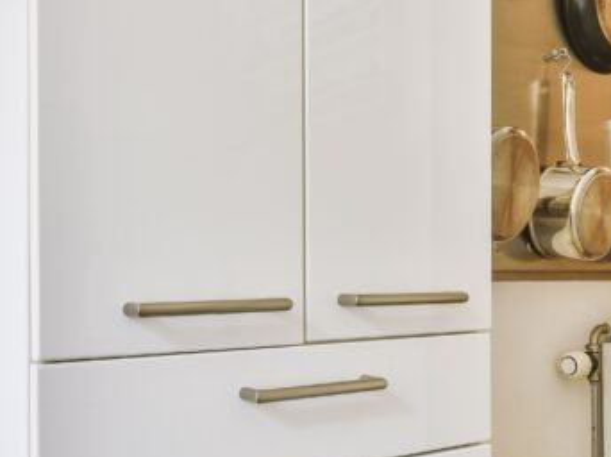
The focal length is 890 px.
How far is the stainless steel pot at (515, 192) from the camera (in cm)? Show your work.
Opposite edges: (509, 126), (509, 241)
True span ≈ 22.3 cm
Apparent span = 241 - 126 = 115 px
Distance from the camera = focal length · true span / apparent span = 890 · 22.3 / 115 = 172.6 cm
